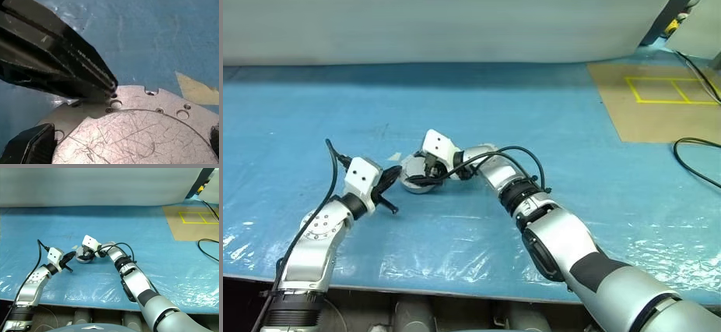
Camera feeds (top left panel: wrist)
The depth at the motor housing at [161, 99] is 11.3 cm.
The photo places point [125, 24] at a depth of 23.0 cm.
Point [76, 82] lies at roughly 10.0 cm from the camera.
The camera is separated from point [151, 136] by 9.4 cm.
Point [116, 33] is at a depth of 22.1 cm.
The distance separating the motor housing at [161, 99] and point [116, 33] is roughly 11.8 cm.
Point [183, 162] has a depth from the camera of 8.6 cm.
